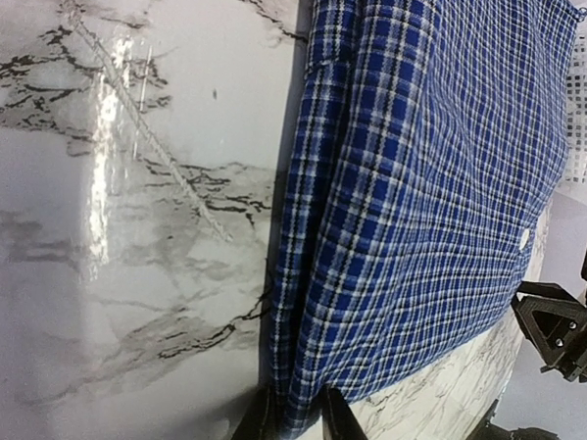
[request] Where along the depth axis is the point at (511, 67), counting from the camera? Roughly is fine.
[reply] Approx. 0.12 metres
[request] Not the pixel distance, the real one: how far is the point at (497, 351) from the point at (24, 184)? Roughly is fine.
[reply] Approx. 0.46 metres
[request] How far is the point at (24, 184) from where the picture was taken? Roughly is fine.
[reply] Approx. 0.05 metres
